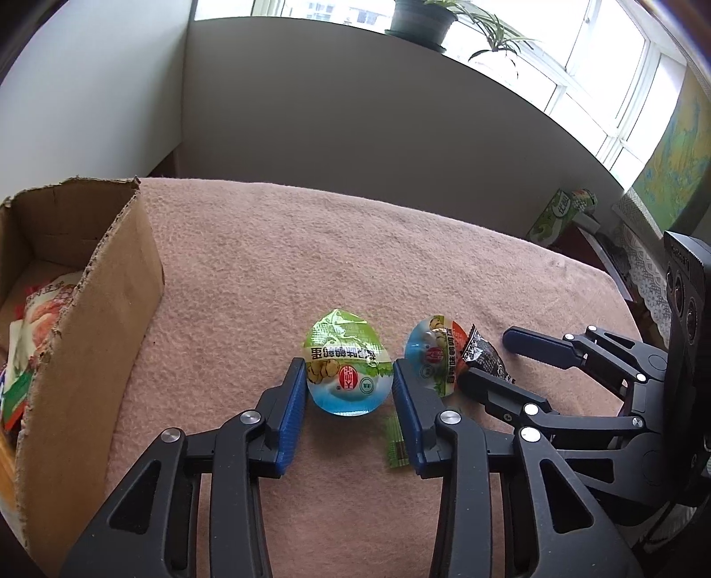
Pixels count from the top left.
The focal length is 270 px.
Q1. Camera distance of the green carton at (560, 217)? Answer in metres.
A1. About 0.666 m.

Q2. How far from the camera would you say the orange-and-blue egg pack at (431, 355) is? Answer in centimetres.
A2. Close to 12.3 cm.

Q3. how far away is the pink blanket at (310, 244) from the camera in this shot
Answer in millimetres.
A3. It's about 176 mm away.

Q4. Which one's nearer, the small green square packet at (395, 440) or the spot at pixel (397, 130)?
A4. Pretty sure it's the small green square packet at (395, 440).

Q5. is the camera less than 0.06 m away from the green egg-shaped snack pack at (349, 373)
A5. No.

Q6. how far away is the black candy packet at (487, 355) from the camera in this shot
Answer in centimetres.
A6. Its depth is about 13.0 cm.

